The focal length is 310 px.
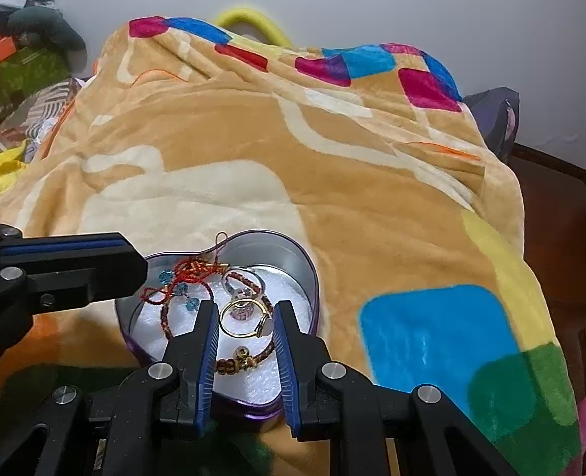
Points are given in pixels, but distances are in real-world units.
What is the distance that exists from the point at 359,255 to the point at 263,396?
11.5 centimetres

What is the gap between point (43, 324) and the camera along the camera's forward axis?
0.474 feet

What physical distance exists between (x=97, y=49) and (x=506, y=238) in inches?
72.29

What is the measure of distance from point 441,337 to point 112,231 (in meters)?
0.23

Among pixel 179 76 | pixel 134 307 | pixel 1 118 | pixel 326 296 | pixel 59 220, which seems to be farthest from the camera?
pixel 1 118

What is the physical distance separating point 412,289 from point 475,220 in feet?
0.35

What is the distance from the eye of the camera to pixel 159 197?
230mm

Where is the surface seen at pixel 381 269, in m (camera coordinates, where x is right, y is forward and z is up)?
(0.056, 0.192, -0.019)

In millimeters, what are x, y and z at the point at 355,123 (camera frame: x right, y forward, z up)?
(70, 317, 120)

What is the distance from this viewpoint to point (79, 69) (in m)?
1.29

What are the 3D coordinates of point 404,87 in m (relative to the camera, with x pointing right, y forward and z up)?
(0.219, 0.518, 0.275)

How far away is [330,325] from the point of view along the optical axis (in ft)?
0.56

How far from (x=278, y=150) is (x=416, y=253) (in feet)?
0.45

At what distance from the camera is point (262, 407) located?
0.347 feet

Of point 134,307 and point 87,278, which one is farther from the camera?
point 134,307

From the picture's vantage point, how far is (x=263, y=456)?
0.369 feet

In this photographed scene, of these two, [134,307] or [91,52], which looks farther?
[91,52]

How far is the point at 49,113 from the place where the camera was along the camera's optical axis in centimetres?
71.7

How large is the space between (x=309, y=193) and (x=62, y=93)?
1.02m

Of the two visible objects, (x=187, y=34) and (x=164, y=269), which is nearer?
(x=164, y=269)

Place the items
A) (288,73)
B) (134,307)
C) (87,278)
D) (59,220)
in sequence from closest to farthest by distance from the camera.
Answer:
(87,278)
(134,307)
(59,220)
(288,73)

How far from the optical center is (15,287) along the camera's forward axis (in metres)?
0.06

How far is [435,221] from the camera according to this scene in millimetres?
222
